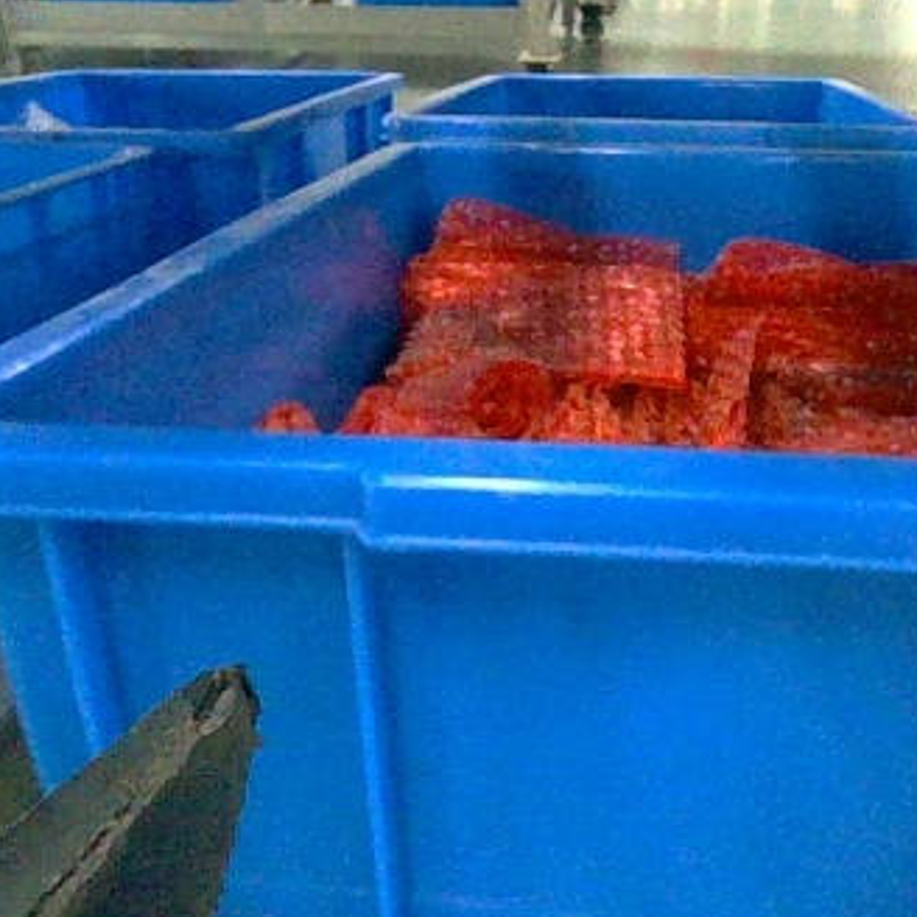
As the gripper's camera sees it, which way, up or down, to aim at the large blue bin @ (x=666, y=736)? Return JSON.
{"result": "down"}
